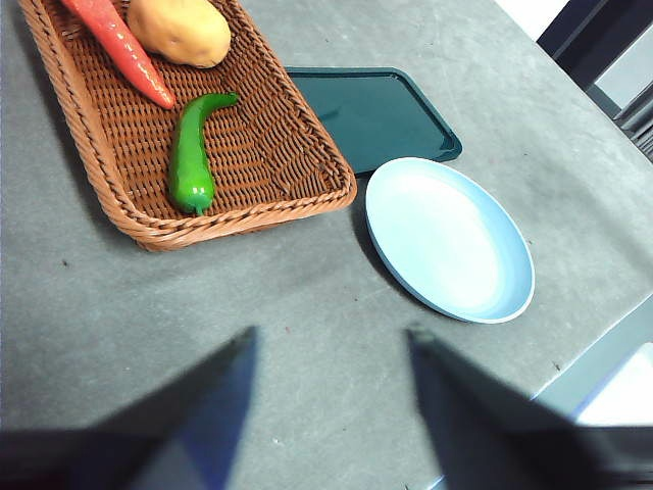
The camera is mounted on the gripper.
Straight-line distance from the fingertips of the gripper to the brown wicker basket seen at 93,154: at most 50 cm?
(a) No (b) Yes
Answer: b
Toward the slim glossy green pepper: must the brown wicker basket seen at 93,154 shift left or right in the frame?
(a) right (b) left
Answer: a
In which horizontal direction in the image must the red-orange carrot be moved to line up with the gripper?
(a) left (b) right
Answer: b
